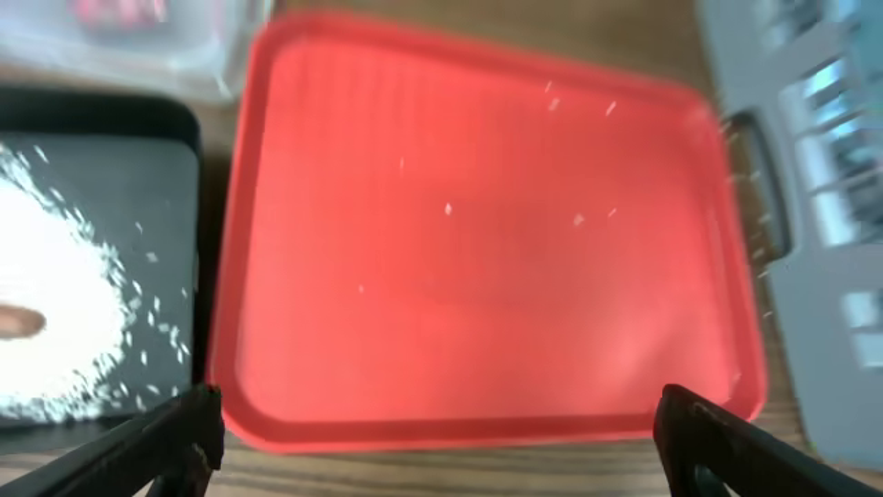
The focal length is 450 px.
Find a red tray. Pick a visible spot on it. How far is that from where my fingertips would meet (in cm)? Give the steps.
Where the fingertips would meet: at (437, 408), depth: about 9.5 cm
Red tray: at (483, 276), depth: about 32.0 cm
Ahead = object depth - fingertip depth = 32.0 - 9.5 = 22.5 cm
Right of the fingertips: about 3.1 cm
Down from the fingertips: about -1.5 cm
Total distance = sqrt(ahead^2 + right^2 + down^2) = sqrt(22.5^2 + 3.1^2 + (-1.5)^2) = 22.8 cm
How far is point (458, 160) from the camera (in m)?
0.337
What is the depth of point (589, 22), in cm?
42.1
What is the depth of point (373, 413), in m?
0.275
